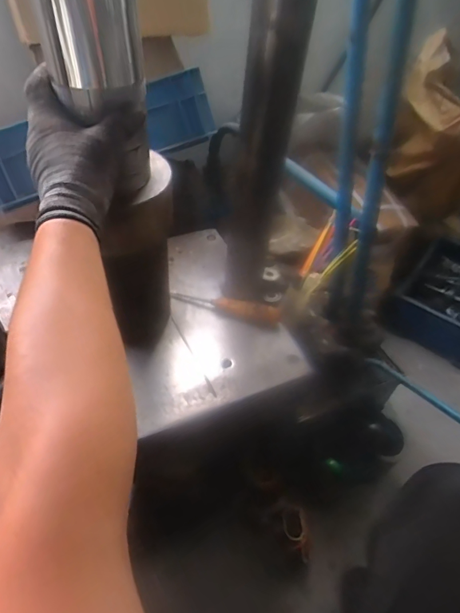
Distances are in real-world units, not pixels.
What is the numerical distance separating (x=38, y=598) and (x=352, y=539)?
2.617 feet

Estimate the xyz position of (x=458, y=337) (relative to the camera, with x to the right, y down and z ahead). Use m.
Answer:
(0.645, 0.086, 1.128)

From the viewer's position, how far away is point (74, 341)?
259mm

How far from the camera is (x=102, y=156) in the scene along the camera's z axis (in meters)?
0.363

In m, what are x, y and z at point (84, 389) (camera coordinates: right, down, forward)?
(-0.083, 0.048, 0.230)

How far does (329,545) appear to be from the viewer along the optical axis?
0.810 m

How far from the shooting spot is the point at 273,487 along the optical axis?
2.714 feet

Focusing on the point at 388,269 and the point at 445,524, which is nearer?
the point at 445,524

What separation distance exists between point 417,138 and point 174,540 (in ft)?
3.635

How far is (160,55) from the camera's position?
0.767m

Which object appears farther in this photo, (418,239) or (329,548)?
(418,239)

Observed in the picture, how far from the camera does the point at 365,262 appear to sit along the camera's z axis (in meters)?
0.692

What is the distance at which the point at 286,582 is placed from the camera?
779 millimetres

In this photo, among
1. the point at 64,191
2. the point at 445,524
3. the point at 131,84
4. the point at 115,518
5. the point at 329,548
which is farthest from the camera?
the point at 329,548

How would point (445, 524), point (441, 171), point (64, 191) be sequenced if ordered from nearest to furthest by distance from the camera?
point (64, 191)
point (445, 524)
point (441, 171)

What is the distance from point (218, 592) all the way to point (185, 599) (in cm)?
6.5

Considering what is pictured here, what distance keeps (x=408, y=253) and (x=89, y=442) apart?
3.938ft

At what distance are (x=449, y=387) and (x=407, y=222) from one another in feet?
1.636

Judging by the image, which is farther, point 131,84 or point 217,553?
point 217,553

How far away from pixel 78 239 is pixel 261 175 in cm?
28.1

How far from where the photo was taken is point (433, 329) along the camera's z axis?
1.162 metres

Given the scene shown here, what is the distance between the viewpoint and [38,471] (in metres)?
0.195

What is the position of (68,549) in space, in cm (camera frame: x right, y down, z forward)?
(-7.4, 11.2, 18.4)
